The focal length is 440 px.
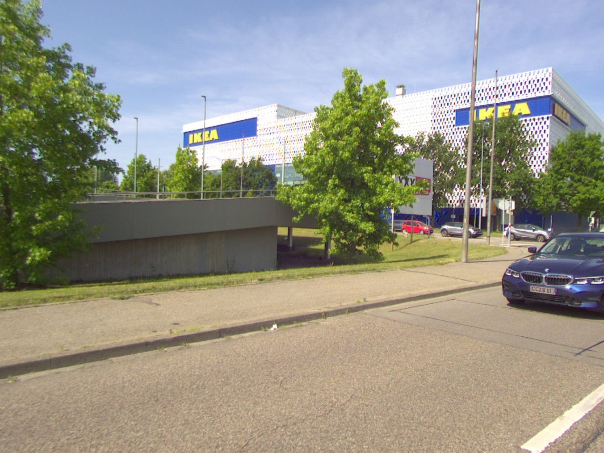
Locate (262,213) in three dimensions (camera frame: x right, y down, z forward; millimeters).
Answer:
(-1775, -528, 19493)

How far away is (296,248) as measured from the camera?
38.8m

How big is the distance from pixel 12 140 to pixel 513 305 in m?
10.5

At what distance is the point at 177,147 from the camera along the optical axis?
206ft

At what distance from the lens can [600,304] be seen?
7396 millimetres

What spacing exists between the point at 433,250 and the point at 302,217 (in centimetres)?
1150

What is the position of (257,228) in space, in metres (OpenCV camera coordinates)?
(-2.04, 0.12, 20.38)

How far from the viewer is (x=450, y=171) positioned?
7793 centimetres

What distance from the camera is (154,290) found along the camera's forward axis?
8048 millimetres

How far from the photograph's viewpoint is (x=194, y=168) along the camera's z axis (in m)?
61.5

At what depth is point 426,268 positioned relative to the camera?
43.8 ft

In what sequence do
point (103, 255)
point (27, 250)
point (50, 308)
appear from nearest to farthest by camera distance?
1. point (50, 308)
2. point (27, 250)
3. point (103, 255)

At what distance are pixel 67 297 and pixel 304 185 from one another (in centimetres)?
1279

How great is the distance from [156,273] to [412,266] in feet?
31.1

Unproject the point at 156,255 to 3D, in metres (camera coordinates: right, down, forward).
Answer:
(-5.57, 1.07, 16.82)

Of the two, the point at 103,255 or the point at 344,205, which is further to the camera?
the point at 344,205

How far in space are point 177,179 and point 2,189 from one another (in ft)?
175

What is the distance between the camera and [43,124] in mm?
9732

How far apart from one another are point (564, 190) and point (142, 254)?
207ft

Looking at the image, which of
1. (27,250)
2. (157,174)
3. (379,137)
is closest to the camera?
(27,250)

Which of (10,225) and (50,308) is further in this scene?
(10,225)

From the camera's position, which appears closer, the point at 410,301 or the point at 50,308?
the point at 50,308

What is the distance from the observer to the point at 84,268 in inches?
588
